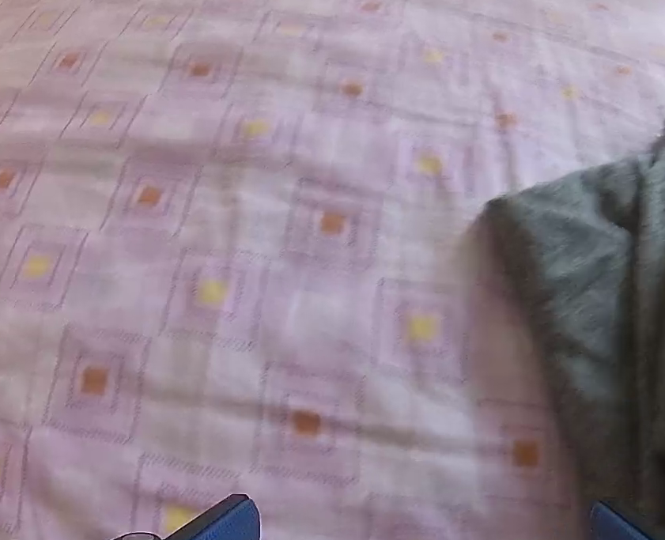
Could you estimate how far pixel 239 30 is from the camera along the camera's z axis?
0.988 ft

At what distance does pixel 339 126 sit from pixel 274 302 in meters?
0.093

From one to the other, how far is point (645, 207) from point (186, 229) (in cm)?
19.7

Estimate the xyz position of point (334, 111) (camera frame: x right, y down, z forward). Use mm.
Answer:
(-1, -74, 267)

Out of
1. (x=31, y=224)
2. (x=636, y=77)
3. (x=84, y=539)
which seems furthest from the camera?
(x=636, y=77)

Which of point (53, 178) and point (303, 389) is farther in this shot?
point (53, 178)

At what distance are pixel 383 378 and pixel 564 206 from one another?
10.7cm

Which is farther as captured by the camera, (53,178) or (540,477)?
(53,178)

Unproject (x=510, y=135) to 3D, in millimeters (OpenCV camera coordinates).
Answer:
(82, -66, 269)

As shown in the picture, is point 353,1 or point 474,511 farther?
point 353,1

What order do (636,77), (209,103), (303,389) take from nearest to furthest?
(303,389)
(209,103)
(636,77)

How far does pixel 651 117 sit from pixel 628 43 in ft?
0.261

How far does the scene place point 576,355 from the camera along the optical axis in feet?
0.641

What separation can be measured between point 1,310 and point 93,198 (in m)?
0.059

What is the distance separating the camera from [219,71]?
280mm

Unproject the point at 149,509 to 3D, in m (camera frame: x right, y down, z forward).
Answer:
(-0.060, 0.072, 0.169)

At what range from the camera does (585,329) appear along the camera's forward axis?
0.202m

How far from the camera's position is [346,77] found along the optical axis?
0.282m

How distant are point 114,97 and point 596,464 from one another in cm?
26.3

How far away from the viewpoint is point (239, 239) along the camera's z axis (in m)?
0.228

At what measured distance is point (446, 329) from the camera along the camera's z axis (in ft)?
0.694

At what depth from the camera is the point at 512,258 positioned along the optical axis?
0.222 meters

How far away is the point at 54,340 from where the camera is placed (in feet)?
0.652
